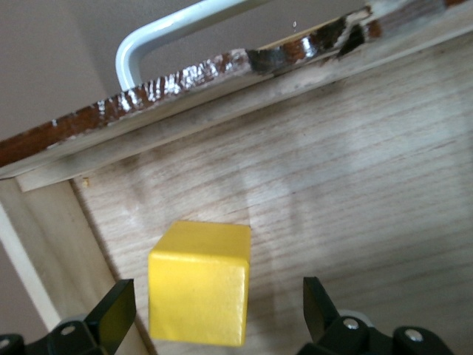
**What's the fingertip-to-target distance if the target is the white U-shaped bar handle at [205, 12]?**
13.9 cm

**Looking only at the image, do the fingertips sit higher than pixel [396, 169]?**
No

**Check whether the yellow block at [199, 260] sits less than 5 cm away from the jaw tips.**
Yes

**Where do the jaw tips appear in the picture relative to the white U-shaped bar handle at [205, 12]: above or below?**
Below

